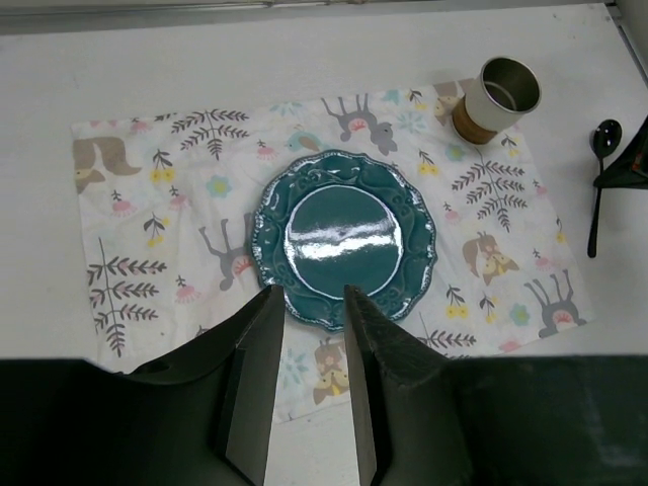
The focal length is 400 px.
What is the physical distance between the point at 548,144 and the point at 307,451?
1.634 ft

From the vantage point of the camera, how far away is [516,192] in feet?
1.665

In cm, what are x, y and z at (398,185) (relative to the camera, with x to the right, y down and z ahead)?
(8.3, -7.3, 45.8)

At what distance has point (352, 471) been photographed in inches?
15.09

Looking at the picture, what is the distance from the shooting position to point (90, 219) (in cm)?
39.8

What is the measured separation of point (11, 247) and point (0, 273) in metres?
0.026

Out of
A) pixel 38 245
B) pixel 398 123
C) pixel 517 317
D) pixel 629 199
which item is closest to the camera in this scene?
pixel 38 245

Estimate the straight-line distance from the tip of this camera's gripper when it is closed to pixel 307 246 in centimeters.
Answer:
28.0

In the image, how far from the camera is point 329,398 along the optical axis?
39.5 centimetres

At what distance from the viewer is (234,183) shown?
0.434 meters

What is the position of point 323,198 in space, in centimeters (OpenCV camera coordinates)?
(-0.4, -5.6, 44.5)

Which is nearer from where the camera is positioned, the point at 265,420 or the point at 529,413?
the point at 529,413

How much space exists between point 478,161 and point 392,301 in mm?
228

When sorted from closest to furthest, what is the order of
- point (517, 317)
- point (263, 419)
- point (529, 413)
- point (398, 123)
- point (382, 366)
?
point (529, 413), point (382, 366), point (263, 419), point (517, 317), point (398, 123)

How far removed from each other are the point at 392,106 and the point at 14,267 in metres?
0.452

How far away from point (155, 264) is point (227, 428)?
366 mm

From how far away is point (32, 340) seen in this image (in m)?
0.360

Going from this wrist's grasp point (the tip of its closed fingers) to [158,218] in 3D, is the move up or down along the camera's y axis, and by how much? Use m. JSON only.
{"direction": "up", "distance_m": 0.048}

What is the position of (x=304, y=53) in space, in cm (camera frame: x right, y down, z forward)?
(-2.9, -25.1, 50.5)

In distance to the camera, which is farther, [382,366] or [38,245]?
[38,245]

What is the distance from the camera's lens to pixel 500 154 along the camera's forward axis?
0.521m

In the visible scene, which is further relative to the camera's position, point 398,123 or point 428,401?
point 398,123

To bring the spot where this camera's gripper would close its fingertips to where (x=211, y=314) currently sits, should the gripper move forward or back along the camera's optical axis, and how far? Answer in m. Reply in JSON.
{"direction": "forward", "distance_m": 0.244}

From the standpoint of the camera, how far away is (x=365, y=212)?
452 millimetres

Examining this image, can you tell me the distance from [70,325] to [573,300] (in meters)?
0.557

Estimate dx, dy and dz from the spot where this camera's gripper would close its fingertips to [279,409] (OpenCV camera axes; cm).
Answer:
(-4.0, 14.0, 23.5)

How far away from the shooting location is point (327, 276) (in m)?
0.423
